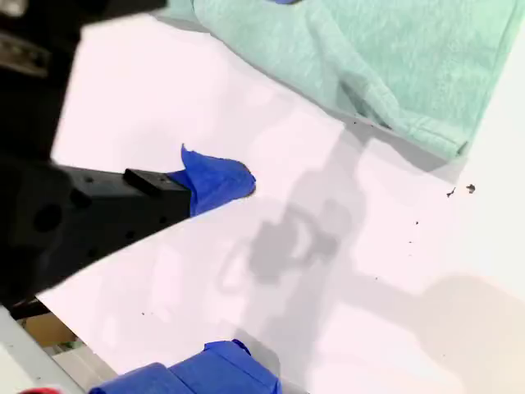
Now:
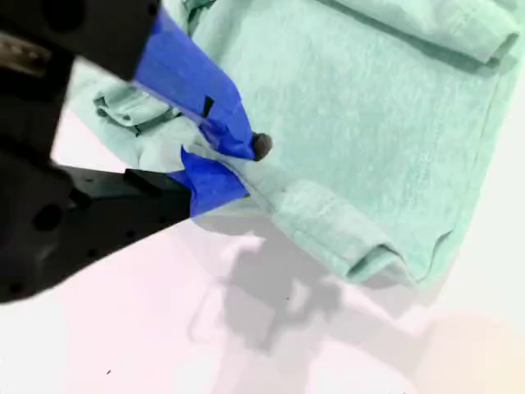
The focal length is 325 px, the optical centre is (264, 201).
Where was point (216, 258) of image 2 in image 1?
[277, 124]
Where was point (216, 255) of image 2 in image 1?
[277, 121]
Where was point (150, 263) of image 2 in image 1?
[208, 136]
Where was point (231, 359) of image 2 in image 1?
[288, 218]
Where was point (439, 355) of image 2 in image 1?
[503, 195]
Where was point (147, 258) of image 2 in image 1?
[204, 131]
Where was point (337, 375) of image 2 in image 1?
[396, 222]
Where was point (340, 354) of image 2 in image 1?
[400, 202]
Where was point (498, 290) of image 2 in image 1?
out of view
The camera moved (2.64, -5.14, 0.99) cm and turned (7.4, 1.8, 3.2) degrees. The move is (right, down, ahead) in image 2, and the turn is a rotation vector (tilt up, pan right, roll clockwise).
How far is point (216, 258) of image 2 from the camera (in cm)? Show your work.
Same point in image 1: (277, 124)
Lens distortion: small
Corrected for the turn = (277, 124) rotated by (-7.4, -1.8, -3.2) degrees = (264, 167)
Shift in y = 167 - 258 = -91 px
Pixels from centre = 167 - 201 = -34 px
Depth = (focal length × move down - pixels from centre × move ahead) / shift = (325 × (-5.14) - (-34) × 0.99) / (-91) = (-1670.5 - (-33.66)) / (-91) = -1636.84 / (-91) = 18.0 cm
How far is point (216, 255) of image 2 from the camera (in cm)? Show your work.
Same point in image 1: (277, 121)
Lens distortion: small
Corrected for the turn = (277, 121) rotated by (-7.4, -1.8, -3.2) degrees = (263, 164)
Shift in y = 164 - 255 = -91 px
Pixels from centre = 164 - 201 = -37 px
Depth = (focal length × move down - pixels from centre × move ahead) / shift = (325 × (-5.14) - (-37) × 0.99) / (-91) = (-1670.5 - (-36.63)) / (-91) = -1633.87 / (-91) = 18.0 cm
